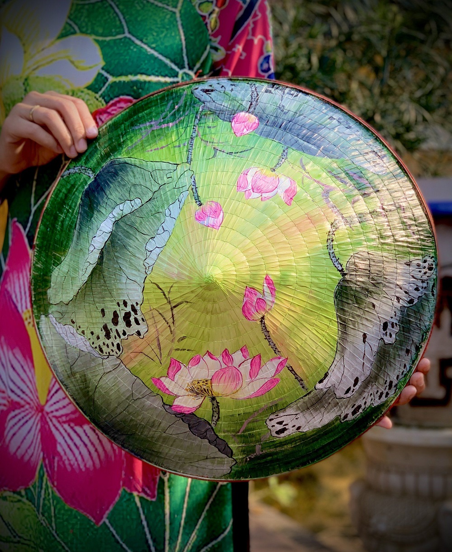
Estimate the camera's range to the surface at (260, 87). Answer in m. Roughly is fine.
About 0.89 metres from the camera.
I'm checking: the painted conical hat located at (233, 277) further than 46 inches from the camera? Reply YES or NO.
NO
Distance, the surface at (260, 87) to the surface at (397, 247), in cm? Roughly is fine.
Around 22 centimetres, point to point.
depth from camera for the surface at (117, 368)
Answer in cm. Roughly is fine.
Depth: 85 centimetres.
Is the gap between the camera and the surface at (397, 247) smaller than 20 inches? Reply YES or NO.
NO
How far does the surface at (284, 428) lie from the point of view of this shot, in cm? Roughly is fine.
Roughly 84 centimetres from the viewpoint.
